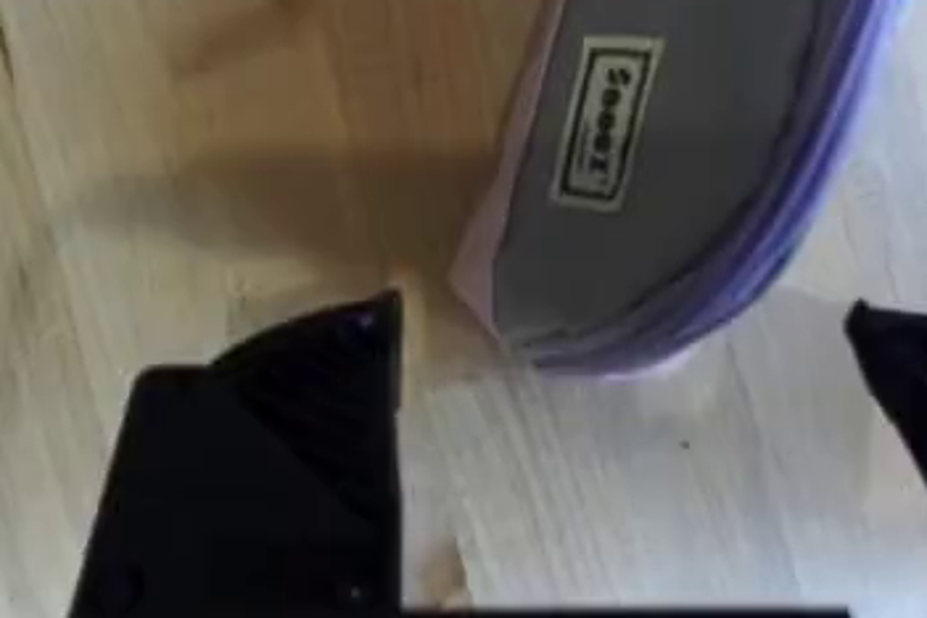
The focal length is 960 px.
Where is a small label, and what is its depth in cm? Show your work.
Position in the image: (616, 62)
Edge pixels: (585, 207), (625, 37)
Size in the image = √((625 − 585)² + (207 − 37)²) = 175 px
Physical size ≈ 4.1 cm
Depth = focal length × physical size / size in the image = 960 × 4.1 / 175 = 22.5 cm
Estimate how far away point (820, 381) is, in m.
0.279
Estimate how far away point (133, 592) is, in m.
0.105
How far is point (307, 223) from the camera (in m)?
0.281
